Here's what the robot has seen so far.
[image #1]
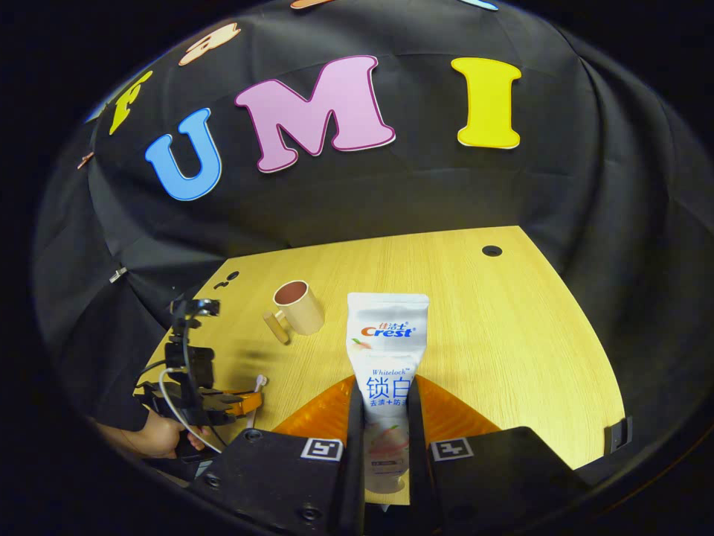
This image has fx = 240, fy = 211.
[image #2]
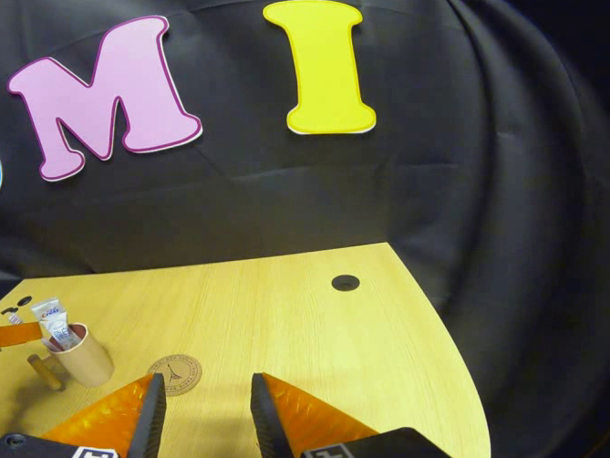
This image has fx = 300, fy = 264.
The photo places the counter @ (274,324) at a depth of 0.477 m.
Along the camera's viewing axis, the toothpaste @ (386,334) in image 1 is 0.126 m out.
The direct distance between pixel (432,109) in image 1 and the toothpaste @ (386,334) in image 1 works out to 0.596 m.
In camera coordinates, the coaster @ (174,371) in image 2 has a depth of 0.362 m.
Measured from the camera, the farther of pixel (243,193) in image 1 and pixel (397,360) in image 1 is pixel (243,193) in image 1.
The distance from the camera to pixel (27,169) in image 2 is 0.434 m.
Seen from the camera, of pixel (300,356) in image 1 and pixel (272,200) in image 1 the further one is pixel (272,200) in image 1.
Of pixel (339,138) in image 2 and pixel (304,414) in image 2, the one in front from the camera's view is pixel (304,414) in image 2.
